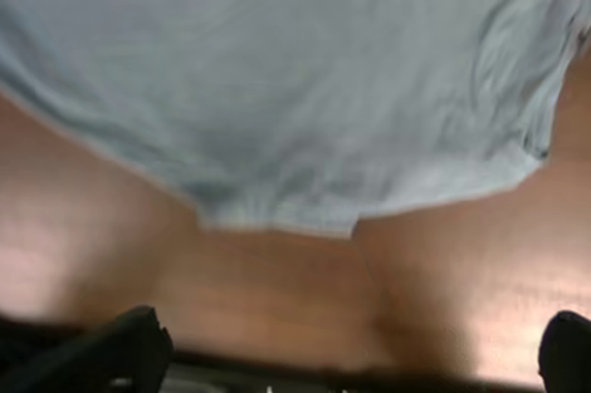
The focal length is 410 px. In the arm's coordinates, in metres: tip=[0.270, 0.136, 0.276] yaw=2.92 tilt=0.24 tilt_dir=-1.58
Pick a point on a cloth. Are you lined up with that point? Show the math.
Cloth: at (316, 113)
Going straight down, the gripper lands at: (371, 200)
Gap right in the picture: about -0.051 m
Gap up in the picture: about 0.079 m
Picture right, in the arm's axes = (cos(yaw), sin(yaw)) = (cos(2.92), sin(2.92)) = (-0.976, 0.220)
Picture up, in the arm's axes = (-sin(yaw), cos(yaw)) = (-0.220, -0.976)
Move = gap right * picture right + gap up * picture up = -0.051 * (-0.976, 0.220) + 0.079 * (-0.220, -0.976) = (0.032, -0.088) m
Goal = tip + move = (0.270, 0.136) + (0.032, -0.088) = (0.302, 0.048) m
Length of the move = sqrt(0.032^2 + (-0.088)^2) = 0.094 m
Lined up (within 0.02 m)? 0.094 >= 0.02, so no
